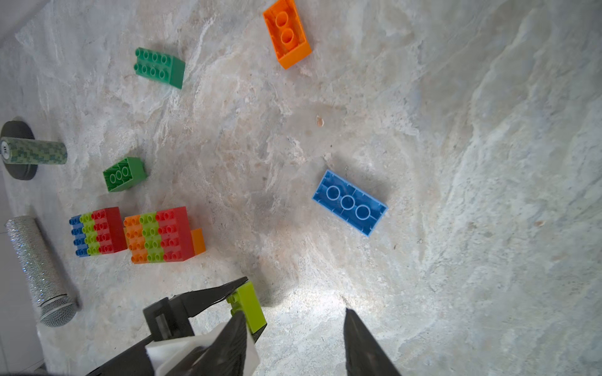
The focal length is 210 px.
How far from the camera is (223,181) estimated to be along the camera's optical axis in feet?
0.93

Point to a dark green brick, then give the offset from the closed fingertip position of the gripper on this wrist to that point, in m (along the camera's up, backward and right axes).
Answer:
(159,66), offset (0.214, -0.184, -0.175)

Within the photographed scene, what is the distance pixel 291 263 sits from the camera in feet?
0.84

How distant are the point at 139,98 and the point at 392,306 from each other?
17.07 inches

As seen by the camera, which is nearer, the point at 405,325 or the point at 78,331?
the point at 405,325

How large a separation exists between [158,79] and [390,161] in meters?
0.31

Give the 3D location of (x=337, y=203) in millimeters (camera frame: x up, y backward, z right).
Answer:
(-4, -213, 46)

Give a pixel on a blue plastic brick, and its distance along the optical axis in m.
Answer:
[350,202], 0.205 m

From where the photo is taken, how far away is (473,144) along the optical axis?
182mm

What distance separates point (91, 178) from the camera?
0.39m

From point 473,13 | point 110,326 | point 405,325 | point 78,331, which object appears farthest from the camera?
point 78,331

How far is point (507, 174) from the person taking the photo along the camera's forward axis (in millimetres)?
176

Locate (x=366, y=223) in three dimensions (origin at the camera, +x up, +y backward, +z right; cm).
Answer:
(-2.2, -20.1, 7.1)

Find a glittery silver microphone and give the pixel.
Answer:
(39, 270)

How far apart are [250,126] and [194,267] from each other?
0.691 feet

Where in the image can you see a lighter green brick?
[124,174]

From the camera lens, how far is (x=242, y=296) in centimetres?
25.2

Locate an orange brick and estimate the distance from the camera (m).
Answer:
(286, 33), 0.212 m

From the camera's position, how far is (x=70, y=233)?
0.44m

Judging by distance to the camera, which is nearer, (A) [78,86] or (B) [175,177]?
(B) [175,177]

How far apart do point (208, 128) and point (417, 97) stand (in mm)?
244

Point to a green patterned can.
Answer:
[35,153]

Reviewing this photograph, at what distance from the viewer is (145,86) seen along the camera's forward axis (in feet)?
1.05
